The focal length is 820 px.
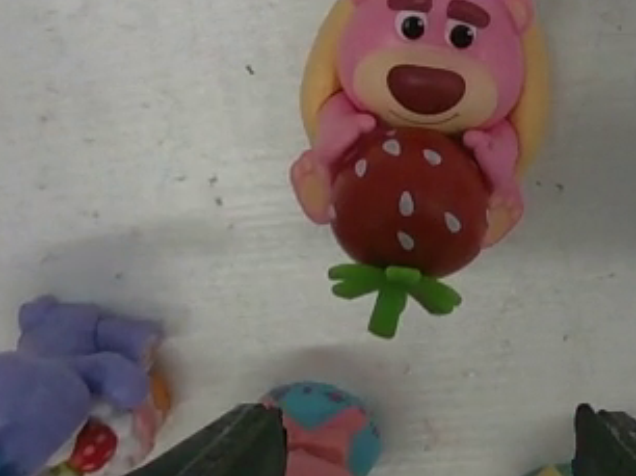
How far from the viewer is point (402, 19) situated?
0.15 metres

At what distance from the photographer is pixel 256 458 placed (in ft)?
0.46

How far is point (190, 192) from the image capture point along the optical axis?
0.21 meters

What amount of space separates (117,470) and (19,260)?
6.1cm

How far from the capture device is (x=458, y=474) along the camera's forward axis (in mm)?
227

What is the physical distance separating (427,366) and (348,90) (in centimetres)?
8.6

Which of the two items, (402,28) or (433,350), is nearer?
(402,28)

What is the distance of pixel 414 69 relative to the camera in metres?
0.15

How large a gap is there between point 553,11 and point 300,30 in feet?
0.19

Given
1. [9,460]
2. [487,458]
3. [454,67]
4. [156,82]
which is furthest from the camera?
[487,458]

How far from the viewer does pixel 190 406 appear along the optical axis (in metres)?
0.23

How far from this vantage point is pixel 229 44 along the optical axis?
19.5 centimetres

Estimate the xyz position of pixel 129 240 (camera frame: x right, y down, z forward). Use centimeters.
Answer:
(-4.7, 0.1, 21.8)

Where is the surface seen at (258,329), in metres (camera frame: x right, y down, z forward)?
(-0.015, 0.024, 0.221)

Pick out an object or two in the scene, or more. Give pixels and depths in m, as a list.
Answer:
- pink bear (416,140): 0.154 m

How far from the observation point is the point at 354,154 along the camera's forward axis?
15.8 centimetres

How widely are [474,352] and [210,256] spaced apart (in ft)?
0.24

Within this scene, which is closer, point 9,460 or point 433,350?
point 9,460
